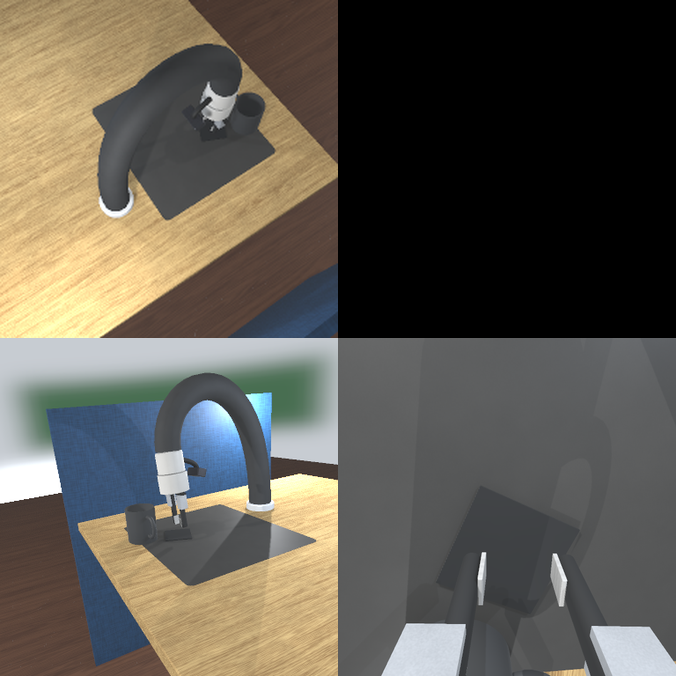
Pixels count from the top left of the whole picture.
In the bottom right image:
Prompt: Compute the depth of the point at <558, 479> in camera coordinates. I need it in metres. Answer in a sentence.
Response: The camera is separated from the point at <558, 479> by 0.157 m.

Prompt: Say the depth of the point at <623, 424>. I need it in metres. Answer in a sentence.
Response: Measured from the camera, the point at <623, 424> is 0.151 m away.

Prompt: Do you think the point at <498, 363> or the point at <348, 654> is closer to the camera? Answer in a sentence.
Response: In the comparison between the point at <498, 363> and the point at <348, 654>, the closer to the camera is the point at <498, 363>.

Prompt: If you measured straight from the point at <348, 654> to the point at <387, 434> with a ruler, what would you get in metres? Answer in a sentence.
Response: The estimated distance from the point at <387, 434> to the point at <348, 654> is 0.161 m.

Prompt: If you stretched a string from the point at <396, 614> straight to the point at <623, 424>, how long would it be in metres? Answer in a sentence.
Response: The real-world distance between the point at <396, 614> and the point at <623, 424> is approximately 0.197 m.

